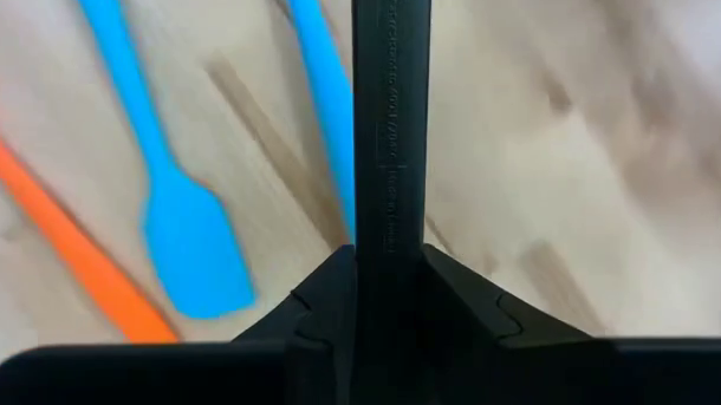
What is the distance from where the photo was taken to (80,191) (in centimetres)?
18.2

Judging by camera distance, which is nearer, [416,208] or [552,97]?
[416,208]

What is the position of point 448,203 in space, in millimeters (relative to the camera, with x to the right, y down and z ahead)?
(43, 1, 187)

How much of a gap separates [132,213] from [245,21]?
0.343ft

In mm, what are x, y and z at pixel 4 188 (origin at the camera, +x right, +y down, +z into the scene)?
(-169, -7, 180)

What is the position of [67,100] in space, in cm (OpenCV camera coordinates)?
(-13.2, -4.6, 17.1)

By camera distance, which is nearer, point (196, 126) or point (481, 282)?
point (481, 282)

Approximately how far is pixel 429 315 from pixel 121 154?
6.45 inches

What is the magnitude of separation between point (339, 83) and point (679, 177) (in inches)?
6.75

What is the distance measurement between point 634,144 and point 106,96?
24.9cm

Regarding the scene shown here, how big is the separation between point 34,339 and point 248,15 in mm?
191

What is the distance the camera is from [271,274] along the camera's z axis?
0.188m

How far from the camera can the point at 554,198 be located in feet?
0.616

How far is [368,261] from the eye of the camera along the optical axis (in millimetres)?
94

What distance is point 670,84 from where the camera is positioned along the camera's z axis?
184mm

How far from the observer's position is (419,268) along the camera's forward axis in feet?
0.311

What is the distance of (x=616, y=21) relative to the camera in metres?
0.180

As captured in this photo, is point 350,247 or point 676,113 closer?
point 350,247

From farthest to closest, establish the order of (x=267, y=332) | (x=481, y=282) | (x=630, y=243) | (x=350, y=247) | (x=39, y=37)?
(x=630, y=243) → (x=39, y=37) → (x=350, y=247) → (x=481, y=282) → (x=267, y=332)

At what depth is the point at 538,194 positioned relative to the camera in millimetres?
187

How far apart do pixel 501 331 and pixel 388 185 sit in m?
0.041

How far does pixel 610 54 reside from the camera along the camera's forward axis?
0.596 ft

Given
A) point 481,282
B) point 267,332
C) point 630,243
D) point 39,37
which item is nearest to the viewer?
point 267,332
